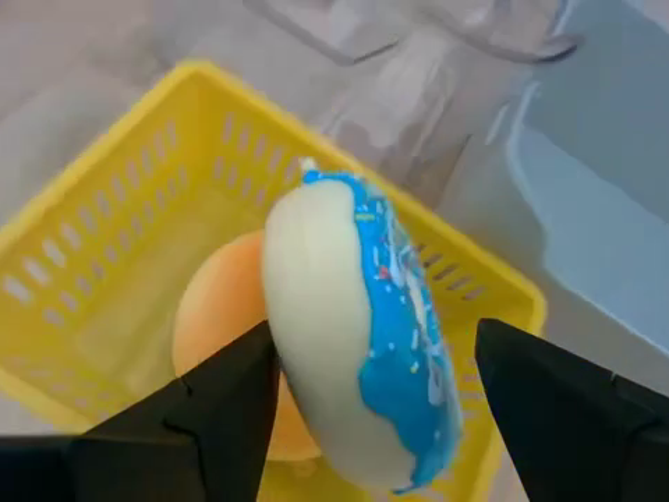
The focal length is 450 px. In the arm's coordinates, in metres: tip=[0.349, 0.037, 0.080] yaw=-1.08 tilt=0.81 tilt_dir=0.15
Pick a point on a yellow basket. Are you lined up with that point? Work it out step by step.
Yellow basket: at (68, 292)
Going straight down, the gripper lands at: (377, 334)
Offset right in the image ≈ -0.082 m
Offset up in the image ≈ 0.022 m
Image right, in the arm's axes = (cos(yaw), sin(yaw)) = (cos(-1.08), sin(-1.08)) = (0.471, -0.882)
Image up, in the arm's axes = (-sin(yaw), cos(yaw)) = (0.882, 0.471)
Move = offset right · image right + offset up · image up = -0.082 · (0.471, -0.882) + 0.022 · (0.882, 0.471) = (-0.019, 0.083) m
Goal = tip + move = (0.349, 0.037) + (-0.019, 0.083) = (0.330, 0.120) m
Length of the move = √((-0.019)² + 0.083²) = 0.085 m
Lined up (within 0.02 m)? 0.085 ≥ 0.02, so no
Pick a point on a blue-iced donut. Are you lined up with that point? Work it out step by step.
Blue-iced donut: at (353, 342)
Going straight down, the gripper lands at: (377, 334)
Offset right in the image ≈ -0.015 m
Offset up in the image ≈ -0.008 m
Image right, in the arm's axes = (cos(yaw), sin(yaw)) = (cos(-1.08), sin(-1.08)) = (0.471, -0.882)
Image up, in the arm's axes = (-sin(yaw), cos(yaw)) = (0.882, 0.471)
Move = offset right · image right + offset up · image up = -0.015 · (0.471, -0.882) + (-0.008) · (0.882, 0.471) = (-0.014, 0.009) m
Goal = tip + move = (0.349, 0.037) + (-0.014, 0.009) = (0.335, 0.046) m
Length of the move = √((-0.014)² + 0.009²) = 0.017 m
Lined up (within 0.02 m)? 0.017 < 0.02, so yes
